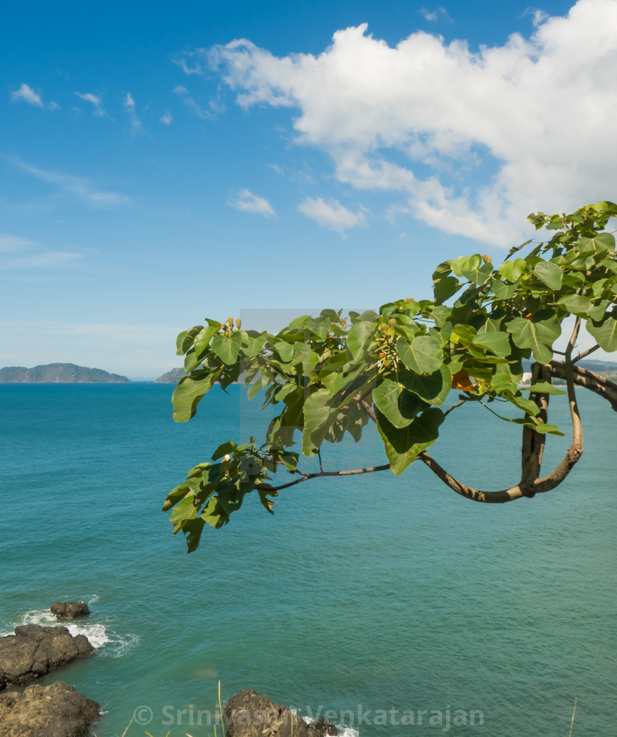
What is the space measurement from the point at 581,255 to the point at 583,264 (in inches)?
2.4

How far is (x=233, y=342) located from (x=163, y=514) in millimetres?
38850

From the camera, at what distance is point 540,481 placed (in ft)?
10.9

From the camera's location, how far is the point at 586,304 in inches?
116

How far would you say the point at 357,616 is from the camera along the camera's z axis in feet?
74.4

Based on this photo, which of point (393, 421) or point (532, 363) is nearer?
point (393, 421)

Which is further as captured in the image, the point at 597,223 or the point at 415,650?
the point at 415,650

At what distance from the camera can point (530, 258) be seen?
3.12m

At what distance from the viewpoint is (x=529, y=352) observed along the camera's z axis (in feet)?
9.59

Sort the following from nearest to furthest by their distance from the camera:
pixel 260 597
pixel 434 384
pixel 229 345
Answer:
pixel 434 384 < pixel 229 345 < pixel 260 597

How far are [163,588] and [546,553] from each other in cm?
2120

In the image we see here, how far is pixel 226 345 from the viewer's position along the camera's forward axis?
2.64 meters

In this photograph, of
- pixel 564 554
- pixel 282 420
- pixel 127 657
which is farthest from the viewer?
pixel 564 554

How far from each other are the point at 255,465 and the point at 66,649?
20.0 m

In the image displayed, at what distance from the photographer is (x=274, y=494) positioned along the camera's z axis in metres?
3.25

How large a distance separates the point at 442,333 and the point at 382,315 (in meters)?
0.30

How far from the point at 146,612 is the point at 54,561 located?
9362 mm

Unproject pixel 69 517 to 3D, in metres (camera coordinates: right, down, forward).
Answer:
(-17.12, 10.66, 37.12)

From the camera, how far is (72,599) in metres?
24.5

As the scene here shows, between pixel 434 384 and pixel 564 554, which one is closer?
pixel 434 384

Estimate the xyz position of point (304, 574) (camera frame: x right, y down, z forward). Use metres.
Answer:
(-0.19, 10.95, 27.55)

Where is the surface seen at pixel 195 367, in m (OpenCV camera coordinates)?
(-0.60, -0.01, 2.75)

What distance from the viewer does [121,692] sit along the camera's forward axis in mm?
17375
